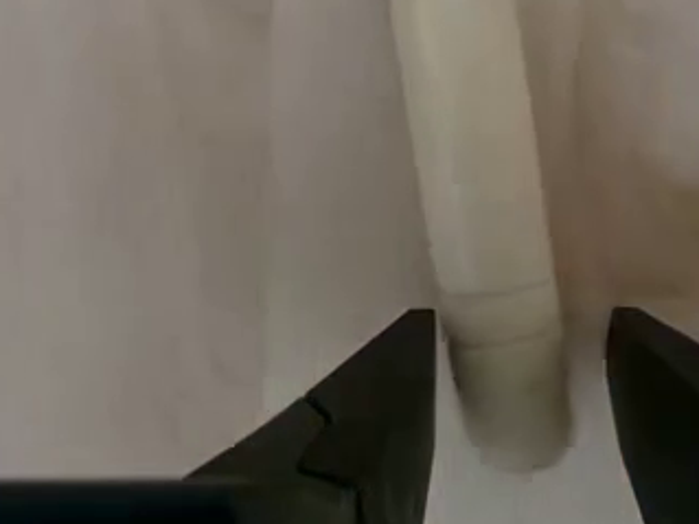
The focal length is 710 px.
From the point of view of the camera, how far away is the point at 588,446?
4.83 inches

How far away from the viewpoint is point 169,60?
131mm

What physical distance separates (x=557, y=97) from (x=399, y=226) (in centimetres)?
3.5

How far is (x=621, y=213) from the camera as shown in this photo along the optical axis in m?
0.111

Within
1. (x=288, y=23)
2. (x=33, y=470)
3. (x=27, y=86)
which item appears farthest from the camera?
(x=33, y=470)

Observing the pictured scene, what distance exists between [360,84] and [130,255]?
0.058 meters

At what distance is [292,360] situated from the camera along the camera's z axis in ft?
0.453

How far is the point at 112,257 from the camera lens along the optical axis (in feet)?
0.478

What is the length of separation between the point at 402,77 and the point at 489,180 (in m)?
0.021

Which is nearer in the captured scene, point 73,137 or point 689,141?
point 689,141

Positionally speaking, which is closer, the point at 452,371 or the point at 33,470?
the point at 452,371

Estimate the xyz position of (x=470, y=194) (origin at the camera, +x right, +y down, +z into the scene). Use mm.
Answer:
(18, -10, 104)

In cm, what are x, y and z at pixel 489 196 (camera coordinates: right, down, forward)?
(2.1, -1.0, 10.3)

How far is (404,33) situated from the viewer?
0.103 m

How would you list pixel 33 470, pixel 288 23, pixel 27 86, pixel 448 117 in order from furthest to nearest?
pixel 33 470 → pixel 27 86 → pixel 288 23 → pixel 448 117

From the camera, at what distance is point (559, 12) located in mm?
107

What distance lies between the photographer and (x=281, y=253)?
5.25 inches

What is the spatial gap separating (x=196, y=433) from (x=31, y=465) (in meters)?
0.042

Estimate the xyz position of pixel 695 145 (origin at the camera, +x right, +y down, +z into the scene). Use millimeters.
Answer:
(55, -18, 105)

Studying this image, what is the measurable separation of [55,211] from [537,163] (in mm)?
96

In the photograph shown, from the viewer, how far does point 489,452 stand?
0.116 metres

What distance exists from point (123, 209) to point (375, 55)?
0.192 ft
